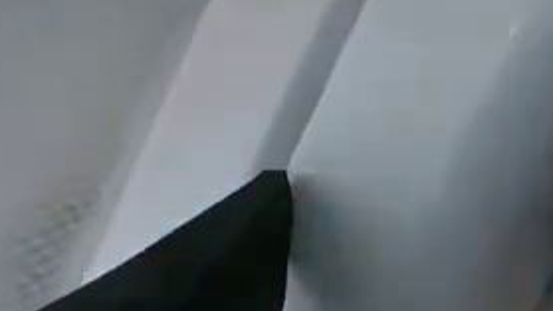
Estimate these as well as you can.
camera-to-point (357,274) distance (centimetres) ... 10
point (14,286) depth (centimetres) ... 15
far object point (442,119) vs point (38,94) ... point (38,94)
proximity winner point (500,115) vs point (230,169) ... point (500,115)
